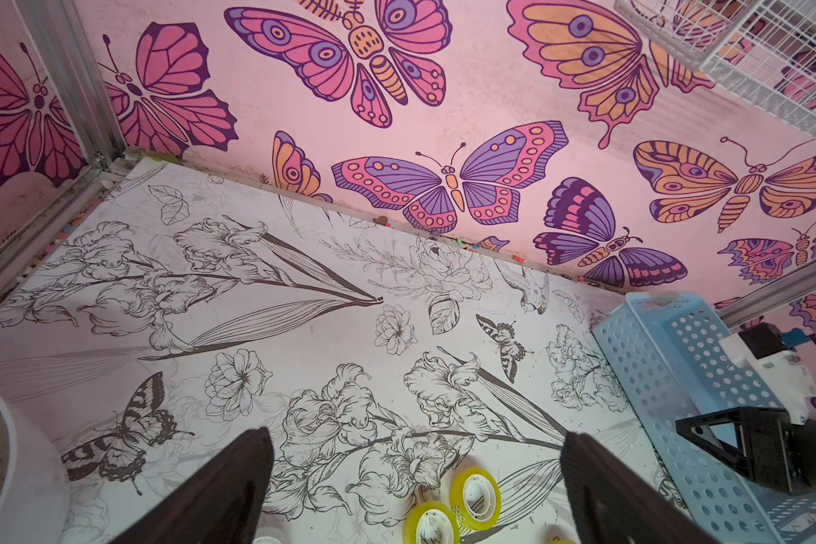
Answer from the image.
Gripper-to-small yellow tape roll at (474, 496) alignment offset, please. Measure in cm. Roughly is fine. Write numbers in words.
Right: six centimetres, down: twenty-five centimetres

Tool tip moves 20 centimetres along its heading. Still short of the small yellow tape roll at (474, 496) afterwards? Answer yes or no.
No

